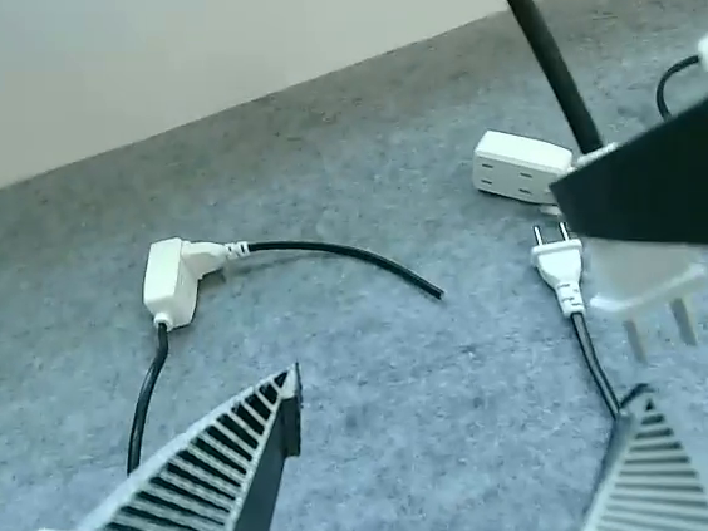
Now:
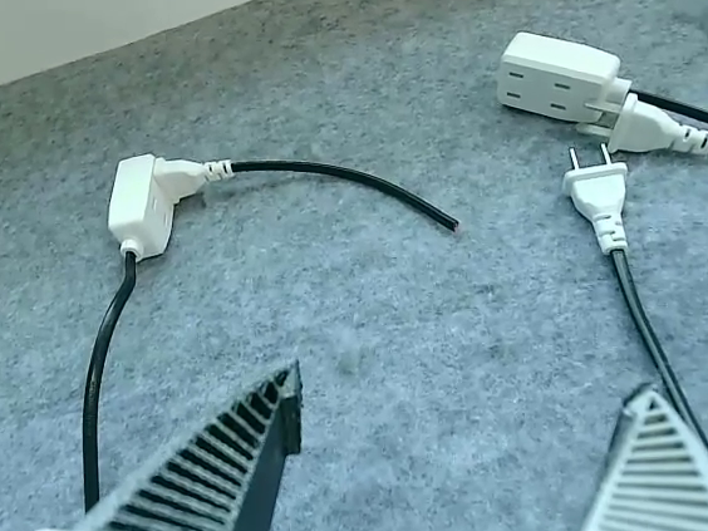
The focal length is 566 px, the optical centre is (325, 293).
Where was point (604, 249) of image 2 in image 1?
[565, 312]
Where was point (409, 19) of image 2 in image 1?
[396, 114]
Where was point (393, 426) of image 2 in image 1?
[393, 469]
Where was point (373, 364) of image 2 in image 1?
[374, 416]
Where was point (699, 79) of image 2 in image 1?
hidden
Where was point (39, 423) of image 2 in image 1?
[83, 477]
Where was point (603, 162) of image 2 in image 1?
[562, 238]
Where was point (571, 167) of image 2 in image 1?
[536, 243]
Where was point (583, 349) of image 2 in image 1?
[551, 398]
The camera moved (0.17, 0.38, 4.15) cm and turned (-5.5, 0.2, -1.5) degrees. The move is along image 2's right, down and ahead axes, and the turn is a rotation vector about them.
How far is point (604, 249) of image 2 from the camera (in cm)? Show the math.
In image 1: (565, 312)
Lens distortion: small
With the camera's turn undone = (565, 312) rotated by (5.5, -0.2, 1.5) degrees = (563, 264)
Parallax in x = 563 - 604 = -41 px
Pixels from centre = 563 - 325 = 238 px
Depth = (focal length * move right - pixels from centre * move ahead) / parallax = (566 * 0.17 - 238 * 4.15) / (-41) = (96.22 - 987.7) / (-41) = -891.48 / (-41) = 21.7 cm
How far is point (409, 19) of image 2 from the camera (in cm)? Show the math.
In image 1: (396, 114)
Lens distortion: small
With the camera's turn undone = (396, 114) rotated by (5.5, -0.2, 1.5) degrees = (402, 54)
Parallax in y = 54 - 19 = 35 px
Pixels from centre = 54 - 293 = -239 px
Depth = (focal length * move down - pixels from centre * move ahead) / parallax = (566 * 0.38 - (-239) * 4.15) / 35 = (215.08 - (-991.85)) / 35 = 1206.93 / 35 = 34.5 cm
